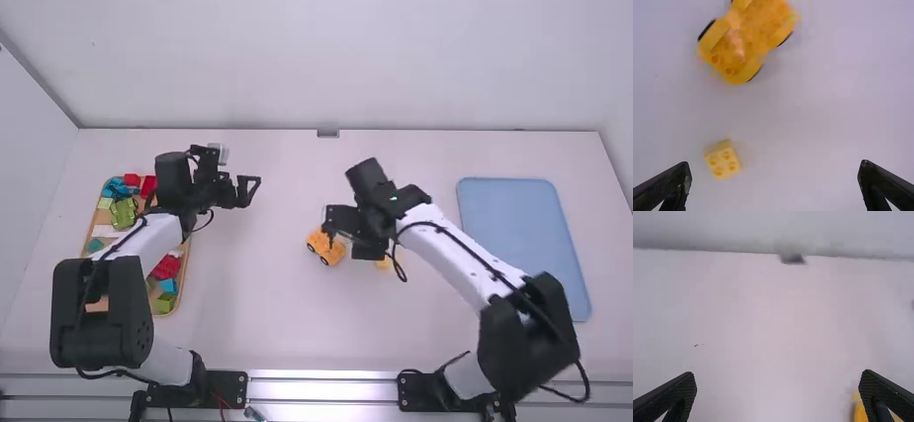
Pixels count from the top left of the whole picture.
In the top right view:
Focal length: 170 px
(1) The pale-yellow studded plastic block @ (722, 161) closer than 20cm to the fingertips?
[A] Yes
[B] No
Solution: [A]
